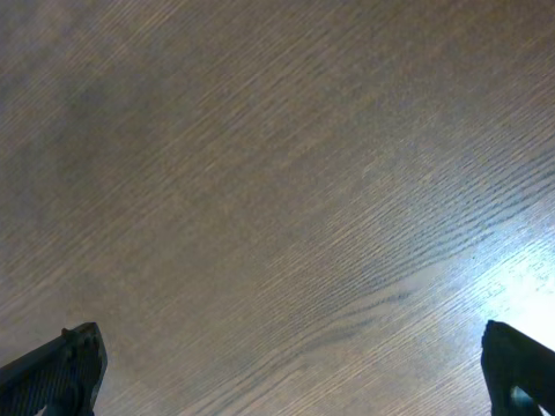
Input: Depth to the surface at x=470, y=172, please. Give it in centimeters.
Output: 26.9 centimeters
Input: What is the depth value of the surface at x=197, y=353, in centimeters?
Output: 30.0 centimeters
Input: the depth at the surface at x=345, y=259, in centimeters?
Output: 28.3 centimeters
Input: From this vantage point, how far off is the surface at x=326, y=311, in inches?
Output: 11.3 inches
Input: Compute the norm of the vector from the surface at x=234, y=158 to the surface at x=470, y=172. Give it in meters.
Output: 0.174 meters
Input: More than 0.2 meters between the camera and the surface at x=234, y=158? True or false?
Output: true
